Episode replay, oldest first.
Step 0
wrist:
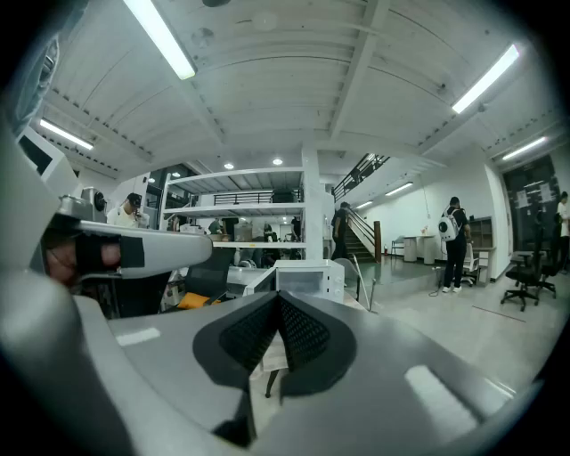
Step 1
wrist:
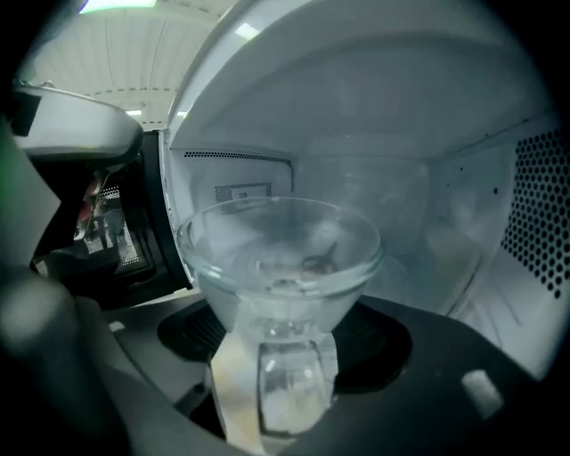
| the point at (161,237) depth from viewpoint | 0.14 m |
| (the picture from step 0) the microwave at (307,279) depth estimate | 0.86 m |
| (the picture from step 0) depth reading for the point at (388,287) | 1.94 m |
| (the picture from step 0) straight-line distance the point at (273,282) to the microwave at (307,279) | 0.26 m |
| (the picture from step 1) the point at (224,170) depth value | 0.20 m |
